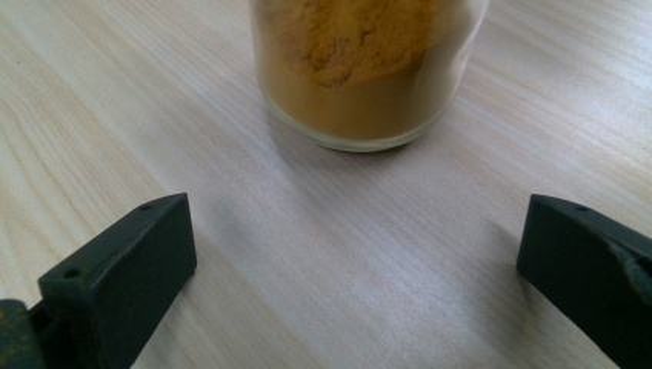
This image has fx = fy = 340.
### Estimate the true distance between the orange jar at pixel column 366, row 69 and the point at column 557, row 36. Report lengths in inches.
4.7 inches

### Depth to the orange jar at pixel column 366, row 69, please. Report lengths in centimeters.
9.1 centimeters

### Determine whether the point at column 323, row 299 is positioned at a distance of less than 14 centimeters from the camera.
yep

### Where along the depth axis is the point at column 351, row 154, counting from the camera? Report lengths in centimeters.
12.2 centimeters

